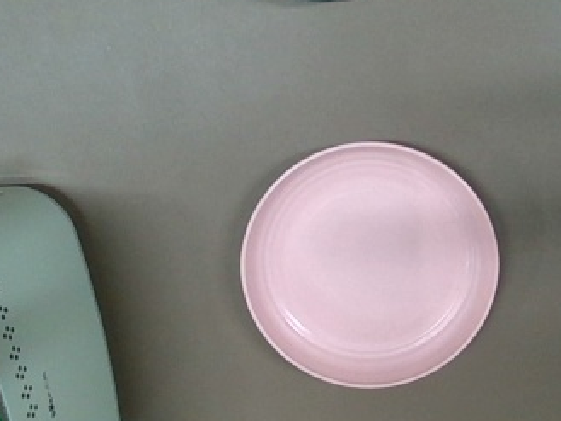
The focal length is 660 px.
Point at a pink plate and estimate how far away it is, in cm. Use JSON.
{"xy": [370, 246], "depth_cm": 52.4}
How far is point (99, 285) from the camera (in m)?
0.54
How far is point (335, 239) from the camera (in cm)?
52.3
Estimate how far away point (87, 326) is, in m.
0.50
